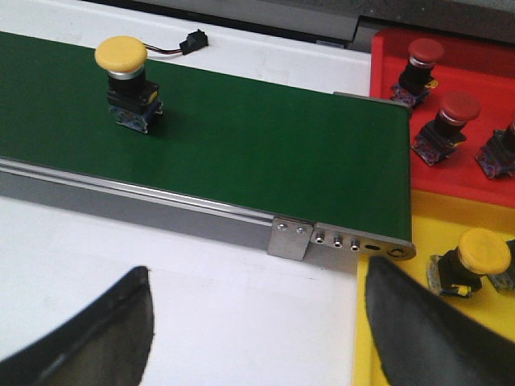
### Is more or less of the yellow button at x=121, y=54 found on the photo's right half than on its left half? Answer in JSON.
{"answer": "less"}

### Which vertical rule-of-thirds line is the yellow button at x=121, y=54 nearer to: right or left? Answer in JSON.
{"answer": "left"}

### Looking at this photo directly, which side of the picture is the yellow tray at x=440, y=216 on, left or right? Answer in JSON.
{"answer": "right"}

